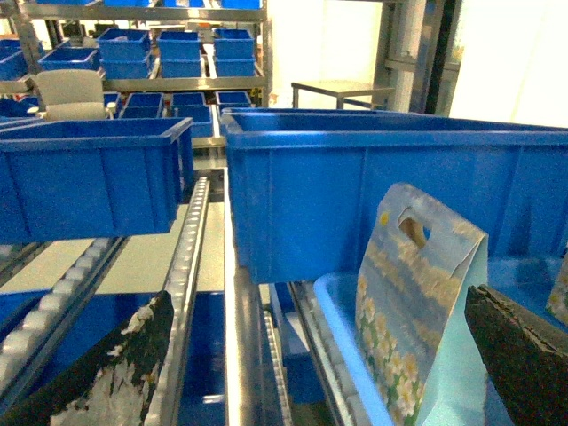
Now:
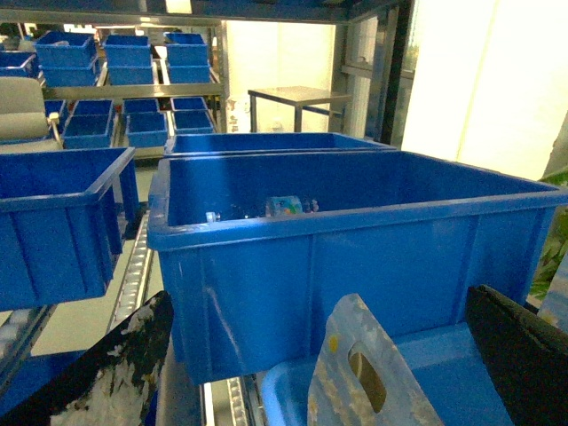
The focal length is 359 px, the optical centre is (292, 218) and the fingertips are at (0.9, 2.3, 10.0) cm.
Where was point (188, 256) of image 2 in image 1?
[259, 158]
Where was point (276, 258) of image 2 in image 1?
[333, 168]
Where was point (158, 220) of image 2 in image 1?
[234, 129]
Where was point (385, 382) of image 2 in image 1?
[430, 226]
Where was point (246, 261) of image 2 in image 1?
[307, 167]
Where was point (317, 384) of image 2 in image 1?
[367, 263]
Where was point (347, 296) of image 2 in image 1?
[397, 184]
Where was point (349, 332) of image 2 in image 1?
[398, 204]
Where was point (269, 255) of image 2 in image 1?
[327, 164]
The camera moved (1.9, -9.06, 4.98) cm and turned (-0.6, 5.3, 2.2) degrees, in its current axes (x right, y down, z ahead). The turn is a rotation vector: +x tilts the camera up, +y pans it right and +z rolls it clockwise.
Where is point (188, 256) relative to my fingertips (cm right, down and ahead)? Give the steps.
Same point in image 1: (259, 158)
Lens distortion: small
Corrected for the turn = (259, 158) rotated by (0.6, -5.3, -2.2) degrees = (223, 155)
Disparity in y = 155 − 256 = -101 px
Pixels from centre = 155 − 218 = -63 px
Depth = (focal length × move down − pixels from centre × move ahead) / disparity = (359 × (-9.06) − (-63) × 4.98) / (-101) = (-3252.54 − (-313.74)) / (-101) = -2938.8 / (-101) = 29.1 cm
Right of the camera = (x − centre x) × depth / focal length = (188 − 292) × 29.1 / 359 = -8.4 cm
Down from the camera = (y − centre y) × depth / focal length = (256 − 218) × 29.1 / 359 = 3.1 cm
From the fingertips = (right, down, depth) − fingertips = (-8.4, 3.1, 29.1) − (0.9, 2.3, 10.0) = (-9.3, 0.8, 19.1) cm
Would the fingertips close on that exact spot? no
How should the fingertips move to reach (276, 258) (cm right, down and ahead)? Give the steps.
Same point in image 1: (333, 168)
Lens distortion: small
Corrected for the turn = (333, 168) rotated by (0.6, -5.3, -2.2) degrees = (298, 164)
Disparity in y = 164 − 258 = -94 px
Pixels from centre = 164 − 218 = -54 px
Depth = (focal length × move down − pixels from centre × move ahead) / disparity = (359 × (-9.06) − (-54) × 4.98) / (-94) = (-3252.54 − (-268.92)) / (-94) = -2983.62 / (-94) = 31.7 cm
Right of the camera = (x − centre x) × depth / focal length = (276 − 292) × 31.7 / 359 = -1.4 cm
Down from the camera = (y − centre y) × depth / focal length = (258 − 218) × 31.7 / 359 = 3.5 cm
From the fingertips = (right, down, depth) − fingertips = (-1.4, 3.5, 31.7) − (0.9, 2.3, 10.0) = (-2.3, 1.2, 21.7) cm
Would the fingertips close on that exact spot? no
